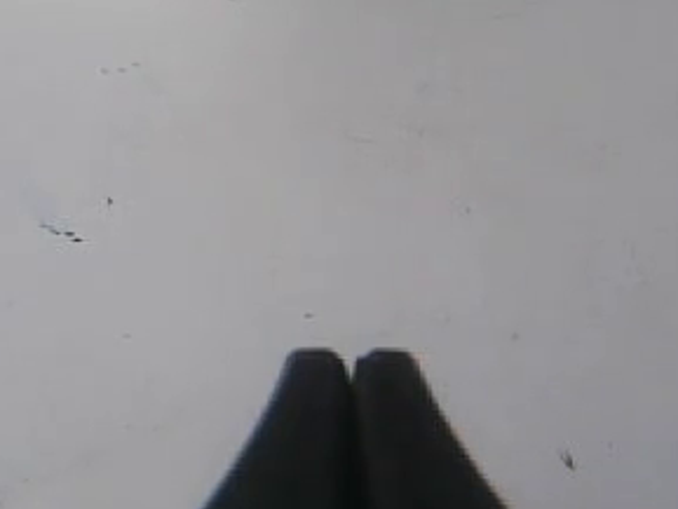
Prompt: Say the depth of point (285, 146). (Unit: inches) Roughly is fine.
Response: Depth: 13 in.

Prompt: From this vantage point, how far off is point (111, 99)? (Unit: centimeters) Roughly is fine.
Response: The camera is 36 cm from point (111, 99).

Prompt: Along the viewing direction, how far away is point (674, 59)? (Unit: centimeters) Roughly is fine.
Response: About 36 cm from the camera.

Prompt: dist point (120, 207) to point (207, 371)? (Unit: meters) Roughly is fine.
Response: 0.06 m

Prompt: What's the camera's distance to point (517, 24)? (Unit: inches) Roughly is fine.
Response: Roughly 15 in.

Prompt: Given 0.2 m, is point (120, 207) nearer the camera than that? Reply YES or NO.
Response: NO

